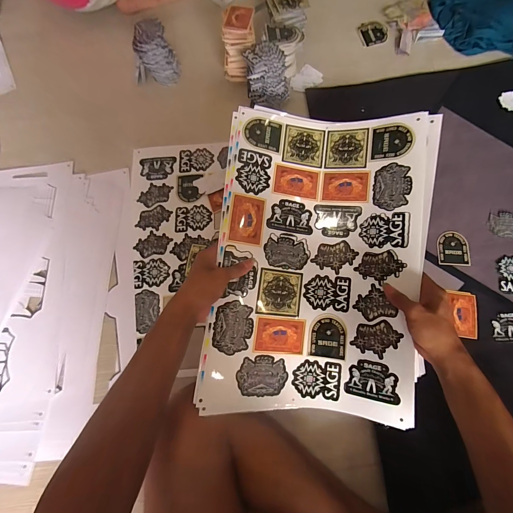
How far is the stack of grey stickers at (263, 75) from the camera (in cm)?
60.0
